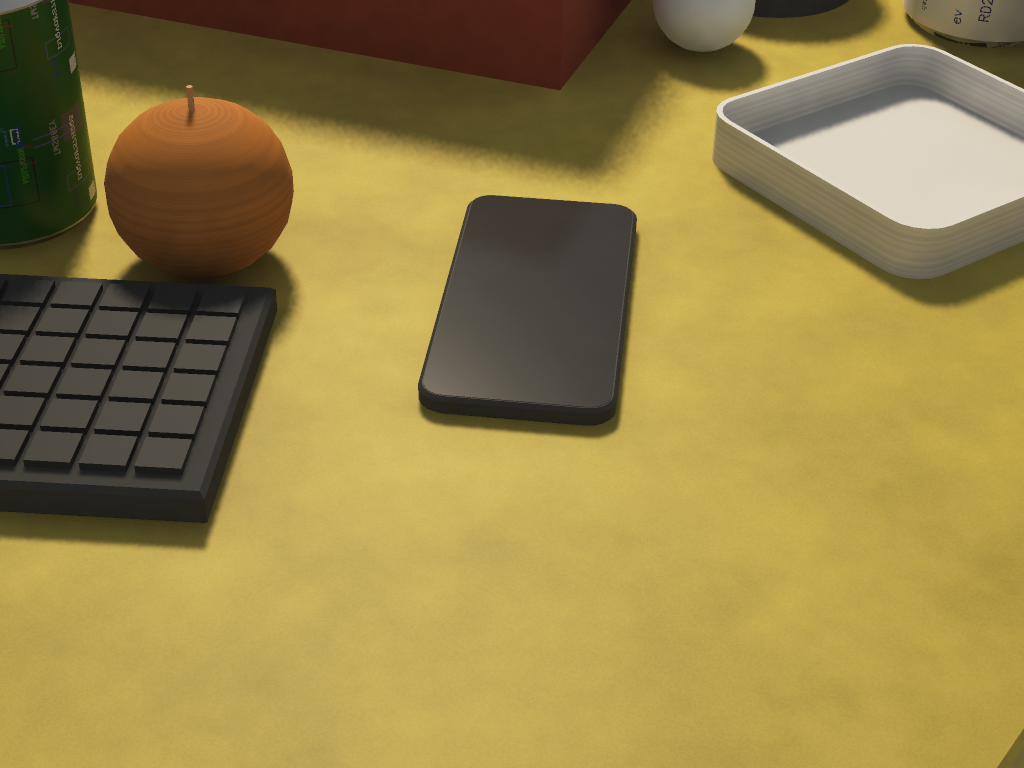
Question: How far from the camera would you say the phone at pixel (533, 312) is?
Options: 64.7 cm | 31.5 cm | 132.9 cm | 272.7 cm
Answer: 64.7 cm

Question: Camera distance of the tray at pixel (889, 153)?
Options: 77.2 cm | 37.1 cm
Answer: 77.2 cm

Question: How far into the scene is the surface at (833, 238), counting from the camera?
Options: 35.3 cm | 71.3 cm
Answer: 71.3 cm

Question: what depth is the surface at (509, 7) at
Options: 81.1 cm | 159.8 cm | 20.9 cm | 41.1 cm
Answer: 81.1 cm

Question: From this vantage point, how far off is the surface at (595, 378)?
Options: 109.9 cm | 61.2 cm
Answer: 61.2 cm

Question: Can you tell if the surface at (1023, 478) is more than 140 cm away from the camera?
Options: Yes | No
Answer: No

